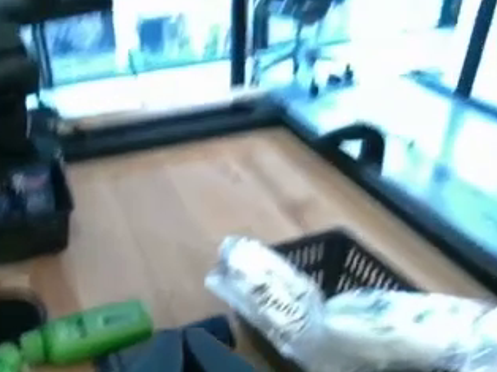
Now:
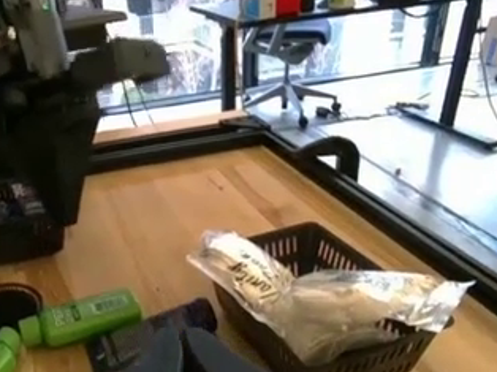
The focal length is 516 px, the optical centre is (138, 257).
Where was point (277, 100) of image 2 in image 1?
[288, 64]
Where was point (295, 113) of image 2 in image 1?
[306, 79]
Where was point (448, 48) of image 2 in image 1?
[469, 10]
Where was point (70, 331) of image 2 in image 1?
[76, 348]
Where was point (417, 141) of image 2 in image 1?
[431, 111]
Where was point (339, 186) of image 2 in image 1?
[365, 180]
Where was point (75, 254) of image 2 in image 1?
[81, 254]
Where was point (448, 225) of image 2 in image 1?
[462, 200]
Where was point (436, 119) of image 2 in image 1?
[452, 88]
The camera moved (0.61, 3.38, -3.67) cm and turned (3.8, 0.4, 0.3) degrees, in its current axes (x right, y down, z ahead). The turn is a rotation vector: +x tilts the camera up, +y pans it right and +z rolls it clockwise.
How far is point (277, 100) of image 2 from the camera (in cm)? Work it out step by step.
Same point in image 1: (288, 64)
Lens distortion: small
Corrected for the turn = (288, 64) rotated by (-3.8, -0.4, -0.3) degrees = (280, 102)
Disparity in x = 280 - 277 = 3 px, too small to triangulate
Estimated depth: about 354.4 cm
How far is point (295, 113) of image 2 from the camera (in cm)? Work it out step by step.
Same point in image 1: (306, 79)
Lens distortion: small
Corrected for the turn = (306, 79) rotated by (-3.8, -0.4, -0.3) degrees = (298, 116)
Disparity in x = 298 - 295 = 3 px, too small to triangulate
Estimated depth: about 340.6 cm
